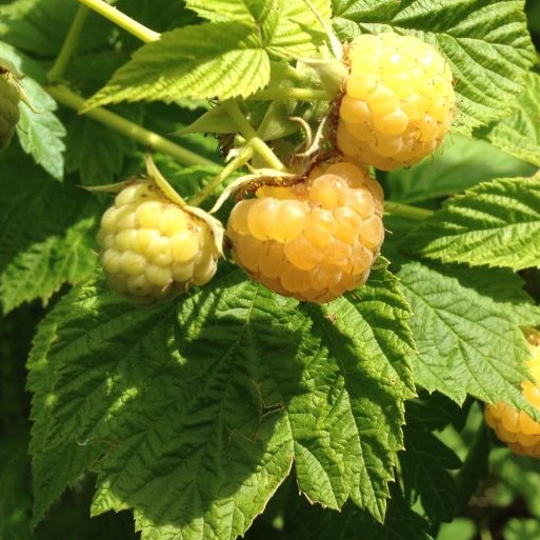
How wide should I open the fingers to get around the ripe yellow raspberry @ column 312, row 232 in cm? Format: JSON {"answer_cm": 1.9}
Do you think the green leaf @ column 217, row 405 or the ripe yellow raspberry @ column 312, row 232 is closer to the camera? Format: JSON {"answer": "ripe yellow raspberry"}
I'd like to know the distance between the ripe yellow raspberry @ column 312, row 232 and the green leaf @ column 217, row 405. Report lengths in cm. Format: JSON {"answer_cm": 4.2}
